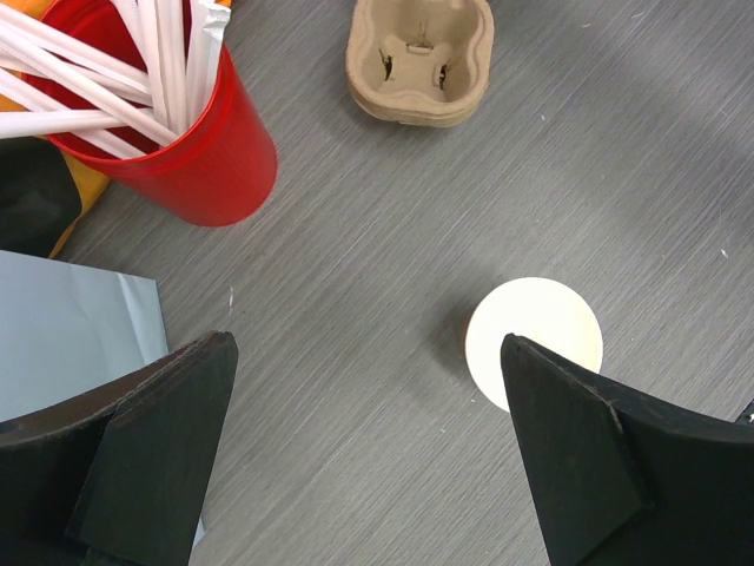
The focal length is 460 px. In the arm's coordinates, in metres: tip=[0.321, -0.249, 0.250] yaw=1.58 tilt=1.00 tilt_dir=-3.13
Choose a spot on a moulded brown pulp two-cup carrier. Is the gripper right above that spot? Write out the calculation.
Moulded brown pulp two-cup carrier: at (420, 53)
Going straight down, the gripper lands at: (370, 343)
Error right in the image ≈ 0.040 m
Error up in the image ≈ 0.236 m
Image right, in the arm's axes = (cos(yaw), sin(yaw)) = (cos(1.58), sin(1.58)) = (-0.009, 1.000)
Image up, in the arm's axes = (-sin(yaw), cos(yaw)) = (-1.000, -0.009)
Move = error right · image right + error up · image up = 0.040 · (-0.009, 1.000) + 0.236 · (-1.000, -0.009) = (-0.236, 0.038) m
Target = tip + move = (0.321, -0.249) + (-0.236, 0.038) = (0.085, -0.211) m
Distance to move = √((-0.236)² + 0.038²) = 0.239 m
Lined up (within 0.02 m)? 0.239 ≥ 0.02, so no
